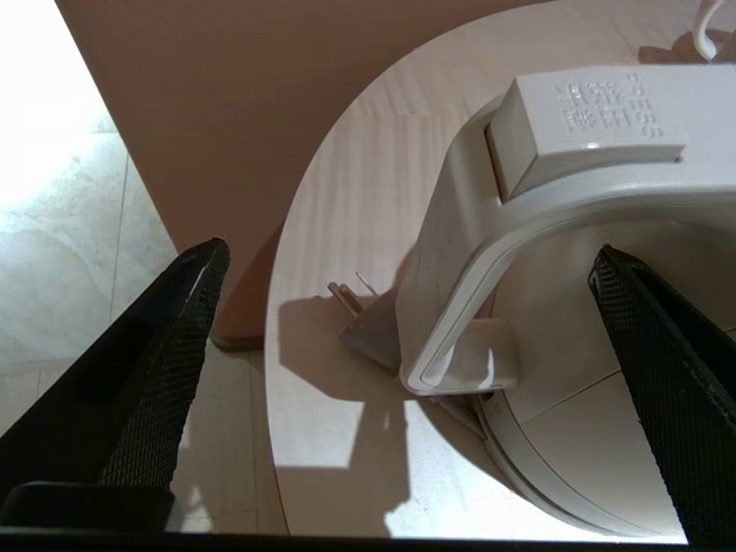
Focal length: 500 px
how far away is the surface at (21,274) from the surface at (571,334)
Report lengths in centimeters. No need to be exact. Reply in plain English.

Straight-line distance, the surface at (571,334) to the surface at (21,274): 122 cm.

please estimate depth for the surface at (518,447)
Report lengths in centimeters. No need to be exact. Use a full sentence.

Judging by eye, the surface at (518,447) is 20 cm from the camera.

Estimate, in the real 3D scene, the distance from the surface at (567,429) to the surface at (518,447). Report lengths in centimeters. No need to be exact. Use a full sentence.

The 3D distance between the surface at (567,429) and the surface at (518,447) comes to 3 cm.

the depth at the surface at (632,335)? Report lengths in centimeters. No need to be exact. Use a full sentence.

The estimated depth of the surface at (632,335) from the camera is 10 cm.

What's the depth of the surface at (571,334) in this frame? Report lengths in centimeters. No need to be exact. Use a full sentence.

The surface at (571,334) lies at roughly 15 cm from the camera.

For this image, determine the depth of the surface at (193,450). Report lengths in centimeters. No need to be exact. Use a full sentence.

In camera coordinates, the surface at (193,450) has a depth of 93 cm.

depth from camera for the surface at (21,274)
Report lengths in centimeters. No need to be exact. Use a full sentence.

In this image, the depth of the surface at (21,274) is roughly 106 cm.

